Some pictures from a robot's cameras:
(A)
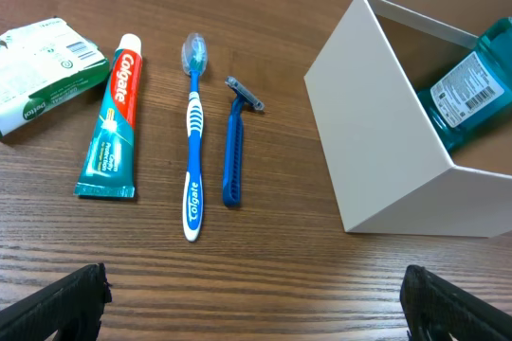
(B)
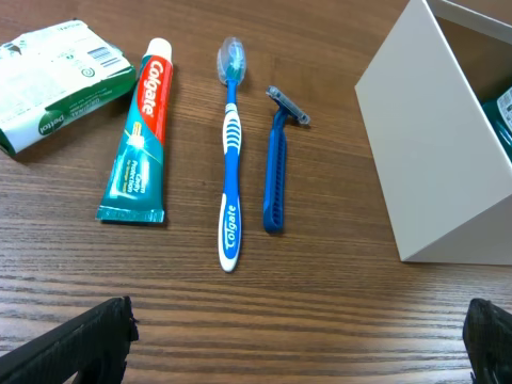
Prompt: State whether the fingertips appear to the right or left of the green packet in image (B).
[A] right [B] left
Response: [A] right

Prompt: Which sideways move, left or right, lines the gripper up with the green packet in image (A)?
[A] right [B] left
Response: [B] left

